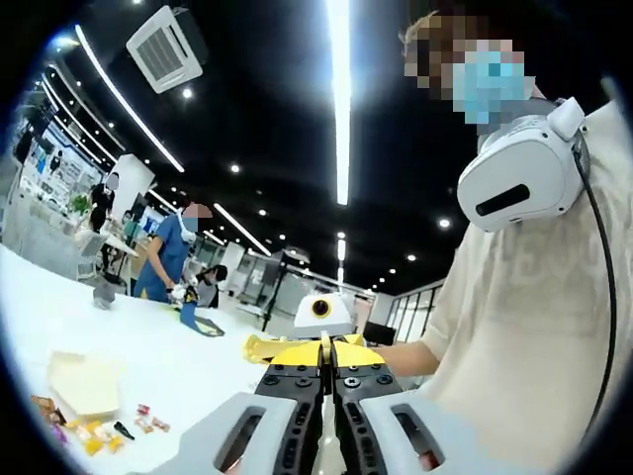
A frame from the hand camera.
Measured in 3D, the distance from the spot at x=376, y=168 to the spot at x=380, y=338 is 2.72 m.
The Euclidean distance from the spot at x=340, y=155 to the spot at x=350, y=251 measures 3.17 m.
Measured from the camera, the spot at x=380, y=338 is 3.26 m away.
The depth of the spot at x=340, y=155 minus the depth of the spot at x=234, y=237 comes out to -3.67 m.
